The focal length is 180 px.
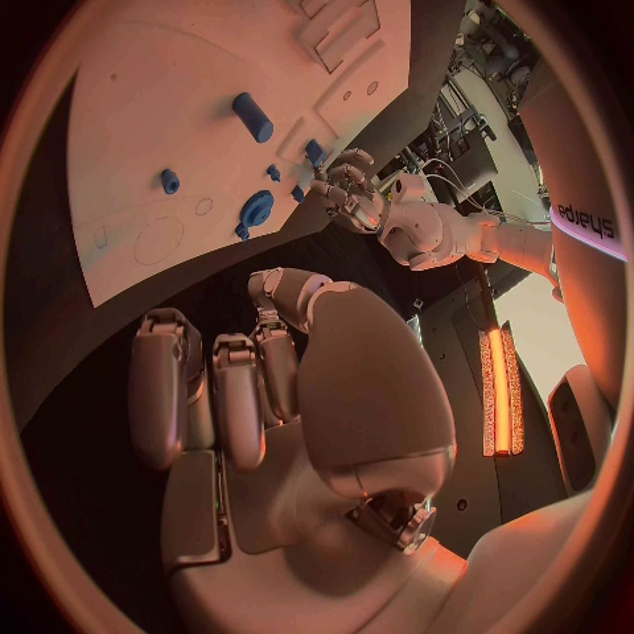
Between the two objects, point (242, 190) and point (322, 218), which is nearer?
point (242, 190)

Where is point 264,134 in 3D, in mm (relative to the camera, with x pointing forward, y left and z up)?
(99, 34, 104)

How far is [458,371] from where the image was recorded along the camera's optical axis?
1.43 meters

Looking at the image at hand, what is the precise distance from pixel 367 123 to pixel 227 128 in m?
0.27

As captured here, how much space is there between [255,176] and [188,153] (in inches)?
4.56

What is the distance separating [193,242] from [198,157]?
0.12 meters

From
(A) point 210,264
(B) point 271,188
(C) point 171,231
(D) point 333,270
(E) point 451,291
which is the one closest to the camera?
(C) point 171,231

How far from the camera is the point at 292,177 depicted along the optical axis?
10.53 inches

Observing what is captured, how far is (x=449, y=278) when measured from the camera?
89.50 inches

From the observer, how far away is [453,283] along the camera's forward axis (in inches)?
89.03

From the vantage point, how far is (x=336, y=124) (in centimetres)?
19.9

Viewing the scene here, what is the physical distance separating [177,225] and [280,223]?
0.889 ft

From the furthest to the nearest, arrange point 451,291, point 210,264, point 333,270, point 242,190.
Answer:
point 451,291 > point 333,270 > point 210,264 > point 242,190

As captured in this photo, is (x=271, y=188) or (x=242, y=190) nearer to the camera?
(x=242, y=190)

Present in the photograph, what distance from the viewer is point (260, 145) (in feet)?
0.53

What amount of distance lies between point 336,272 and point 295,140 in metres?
1.55

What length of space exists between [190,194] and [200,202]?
0.03m

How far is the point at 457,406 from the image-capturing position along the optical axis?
1223 mm

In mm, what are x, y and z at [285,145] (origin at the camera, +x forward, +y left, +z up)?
(183, 33, 172)

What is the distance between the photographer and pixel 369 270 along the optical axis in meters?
2.39

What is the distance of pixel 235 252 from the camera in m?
0.36

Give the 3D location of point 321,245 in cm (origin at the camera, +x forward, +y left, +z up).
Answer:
(159.2, -8.6, 52.9)

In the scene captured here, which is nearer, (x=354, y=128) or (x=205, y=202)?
(x=205, y=202)
